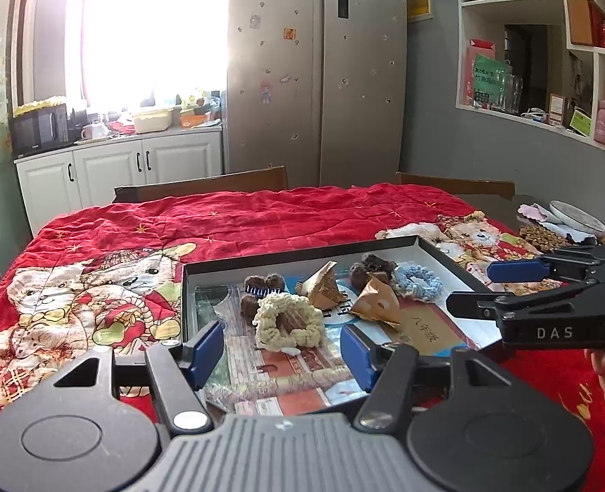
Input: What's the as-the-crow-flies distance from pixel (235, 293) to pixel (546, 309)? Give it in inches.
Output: 11.9 in
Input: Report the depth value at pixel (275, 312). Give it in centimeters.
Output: 27.7 cm
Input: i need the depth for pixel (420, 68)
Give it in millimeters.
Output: 1411 mm
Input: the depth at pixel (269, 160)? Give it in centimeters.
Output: 146.5 cm
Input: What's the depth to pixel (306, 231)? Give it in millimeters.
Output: 522 mm
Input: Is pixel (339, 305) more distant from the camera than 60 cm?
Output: no
